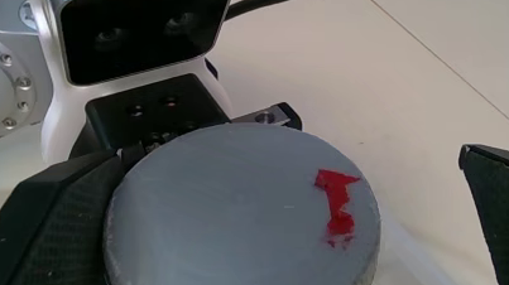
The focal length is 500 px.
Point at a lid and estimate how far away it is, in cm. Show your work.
Pixel: (234, 266)
Edge pixels: (105, 243), (378, 243)
Apparent span = 378 - 105 = 273 px
Real span ≈ 4.6 cm
Depth = focal length × real span / apparent span = 500 × 4.6 / 273 = 8.4 cm
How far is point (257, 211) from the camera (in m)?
0.087
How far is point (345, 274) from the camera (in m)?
0.078
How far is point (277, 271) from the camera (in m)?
0.078
